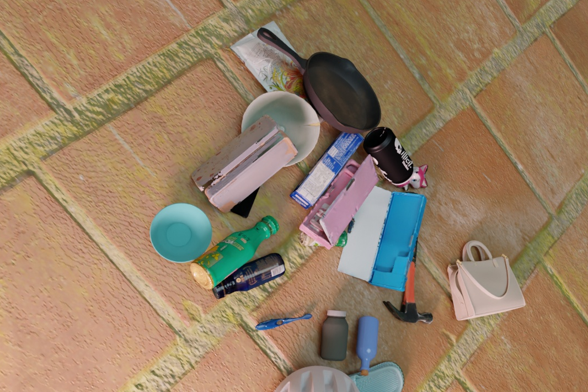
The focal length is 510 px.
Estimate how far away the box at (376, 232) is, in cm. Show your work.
Opposite edges: (395, 191), (370, 284)
True size ≈ 23.8 cm
Apparent size = √((395 − 370)² + (284 − 191)²) = 96 px
Distance from the camera = focal length × true size ÷ apparent size = 510 × 23.8 ÷ 96 = 126.4 cm
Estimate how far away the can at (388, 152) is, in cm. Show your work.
Opposite edges: (371, 130), (407, 182)
True size ≈ 15.6 cm
Apparent size = √((407 − 371)² + (182 − 130)²) = 63 px
Distance from the camera = focal length × true size ÷ apparent size = 510 × 15.6 ÷ 63 = 126.3 cm
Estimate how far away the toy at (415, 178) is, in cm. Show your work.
Opposite edges: (396, 185), (427, 185)
True size ≈ 8.0 cm
Apparent size = 427 − 396 = 31 px
Distance from the camera = focal length × true size ÷ apparent size = 510 × 8.0 ÷ 31 = 131.6 cm
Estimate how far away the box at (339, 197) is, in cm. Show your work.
Opposite edges: (370, 156), (309, 245)
True size ≈ 25.0 cm
Apparent size = √((370 − 309)² + (245 − 156)²) = 108 px
Distance from the camera = focal length × true size ÷ apparent size = 510 × 25.0 ÷ 108 = 118.1 cm
